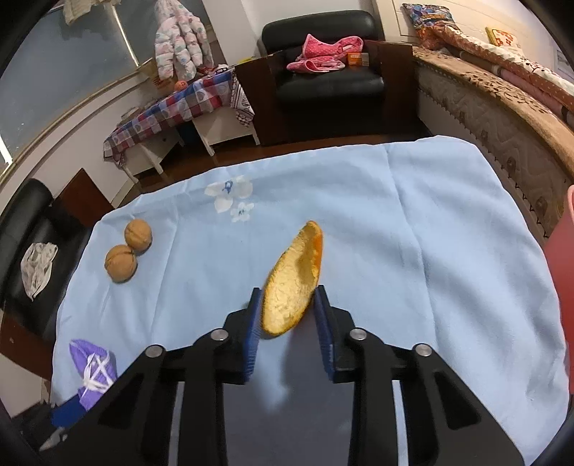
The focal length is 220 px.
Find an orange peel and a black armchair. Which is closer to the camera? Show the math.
Orange peel: pixel (292, 283), depth ≈ 12.8 cm
Black armchair: pixel (327, 72), depth ≈ 94.6 cm
Depths: 12.8 < 94.6
Answer: orange peel
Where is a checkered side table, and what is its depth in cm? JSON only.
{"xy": [172, 111], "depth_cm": 108.7}
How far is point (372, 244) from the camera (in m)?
0.143
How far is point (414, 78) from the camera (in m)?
0.767
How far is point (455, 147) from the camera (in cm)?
16.7
